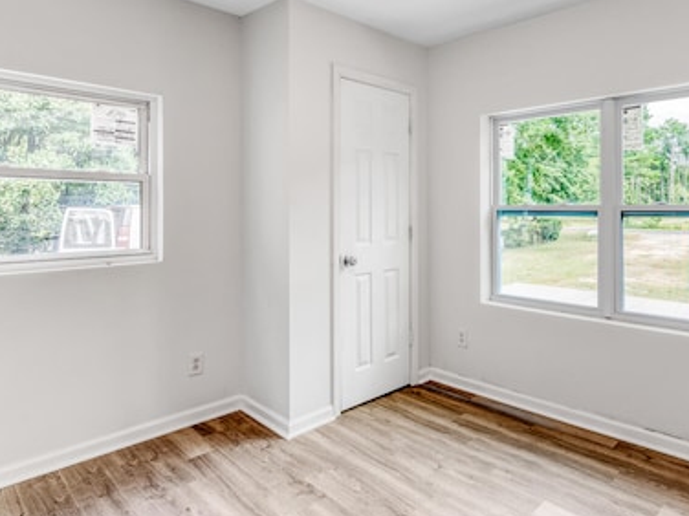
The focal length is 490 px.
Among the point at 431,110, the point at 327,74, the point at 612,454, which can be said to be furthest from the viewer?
the point at 431,110

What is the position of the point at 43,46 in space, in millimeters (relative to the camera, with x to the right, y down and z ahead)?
(-1438, -1041, 2544)

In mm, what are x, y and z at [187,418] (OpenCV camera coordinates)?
(-892, 928, 3182)

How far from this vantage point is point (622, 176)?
2668mm

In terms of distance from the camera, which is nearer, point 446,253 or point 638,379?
point 638,379

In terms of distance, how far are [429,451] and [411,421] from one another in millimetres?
364

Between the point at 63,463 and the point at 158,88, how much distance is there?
201 cm

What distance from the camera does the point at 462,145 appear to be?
11.1ft

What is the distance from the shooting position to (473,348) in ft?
11.3

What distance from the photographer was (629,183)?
2.64 meters

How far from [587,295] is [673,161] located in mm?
929

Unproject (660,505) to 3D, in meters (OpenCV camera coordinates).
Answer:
(1.39, 1.08, 2.08)

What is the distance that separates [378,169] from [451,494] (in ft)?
6.53

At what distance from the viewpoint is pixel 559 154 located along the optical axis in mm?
2959

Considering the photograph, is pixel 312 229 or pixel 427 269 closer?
pixel 312 229

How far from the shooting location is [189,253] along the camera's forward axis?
10.2 ft

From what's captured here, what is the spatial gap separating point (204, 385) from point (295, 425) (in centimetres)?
66

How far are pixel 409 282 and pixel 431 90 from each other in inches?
57.0

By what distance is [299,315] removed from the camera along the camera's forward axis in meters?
2.99

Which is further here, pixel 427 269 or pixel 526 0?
pixel 427 269

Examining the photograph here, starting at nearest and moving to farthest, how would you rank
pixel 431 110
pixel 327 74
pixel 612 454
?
pixel 612 454
pixel 327 74
pixel 431 110

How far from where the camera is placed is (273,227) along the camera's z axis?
9.90 ft

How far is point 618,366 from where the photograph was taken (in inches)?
104
